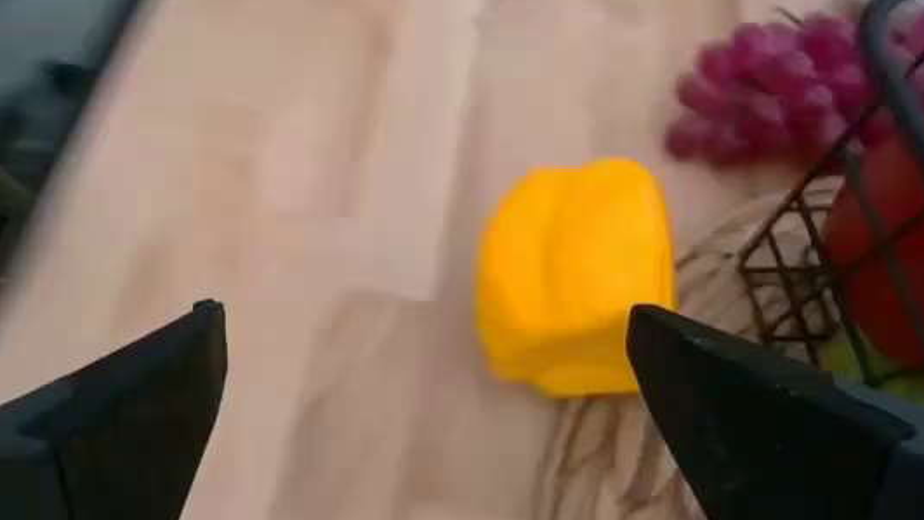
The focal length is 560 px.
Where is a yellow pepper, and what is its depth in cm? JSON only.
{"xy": [574, 244], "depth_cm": 18.4}
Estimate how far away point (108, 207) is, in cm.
27.9
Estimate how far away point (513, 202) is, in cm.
20.7
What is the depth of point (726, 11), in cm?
30.8
